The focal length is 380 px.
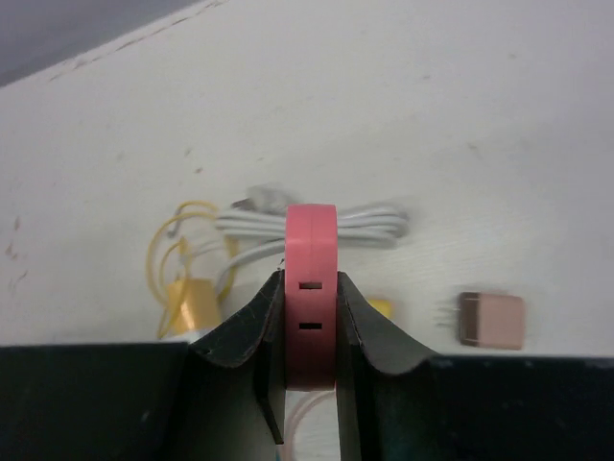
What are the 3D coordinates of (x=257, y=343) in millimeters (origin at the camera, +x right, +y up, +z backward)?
(-12, -23, -82)

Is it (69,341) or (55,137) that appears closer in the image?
(69,341)

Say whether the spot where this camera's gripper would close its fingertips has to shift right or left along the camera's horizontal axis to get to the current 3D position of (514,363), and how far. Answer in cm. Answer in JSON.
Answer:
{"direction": "right", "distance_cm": 1.9}

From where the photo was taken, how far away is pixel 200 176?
40.1 cm

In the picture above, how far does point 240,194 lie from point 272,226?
2.04 inches

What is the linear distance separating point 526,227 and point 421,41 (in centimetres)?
20.3

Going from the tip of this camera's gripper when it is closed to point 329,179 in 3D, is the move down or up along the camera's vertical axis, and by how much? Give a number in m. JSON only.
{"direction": "up", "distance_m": 0.073}

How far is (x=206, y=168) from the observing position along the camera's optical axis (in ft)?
1.314

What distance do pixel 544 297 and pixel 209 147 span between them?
34.7 centimetres

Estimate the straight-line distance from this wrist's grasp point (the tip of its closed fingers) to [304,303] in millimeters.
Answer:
29

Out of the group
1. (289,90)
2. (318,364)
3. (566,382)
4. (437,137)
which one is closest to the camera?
(566,382)

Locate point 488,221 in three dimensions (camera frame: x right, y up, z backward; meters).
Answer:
(0.149, 0.013, -0.322)

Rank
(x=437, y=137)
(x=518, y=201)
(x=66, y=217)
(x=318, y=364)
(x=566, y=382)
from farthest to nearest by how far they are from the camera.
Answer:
(x=66, y=217) > (x=437, y=137) > (x=518, y=201) > (x=318, y=364) > (x=566, y=382)

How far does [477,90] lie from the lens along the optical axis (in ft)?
1.128

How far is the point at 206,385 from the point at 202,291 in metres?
0.282

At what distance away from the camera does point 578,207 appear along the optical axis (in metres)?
0.306

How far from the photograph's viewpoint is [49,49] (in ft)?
1.645

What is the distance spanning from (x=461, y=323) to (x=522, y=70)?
0.233 metres

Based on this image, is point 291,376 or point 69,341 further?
point 69,341

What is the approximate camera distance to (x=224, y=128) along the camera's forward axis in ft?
1.328

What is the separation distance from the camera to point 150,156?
42.3cm

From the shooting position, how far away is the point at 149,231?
15.99 inches

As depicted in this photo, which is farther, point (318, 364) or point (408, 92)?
point (408, 92)

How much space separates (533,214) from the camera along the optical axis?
314mm

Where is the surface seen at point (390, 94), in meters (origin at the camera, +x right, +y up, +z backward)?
(0.074, 0.137, -0.364)

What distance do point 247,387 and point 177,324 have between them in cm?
25.1

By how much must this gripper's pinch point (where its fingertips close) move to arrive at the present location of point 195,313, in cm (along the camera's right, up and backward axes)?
(-9.3, -4.3, -14.8)
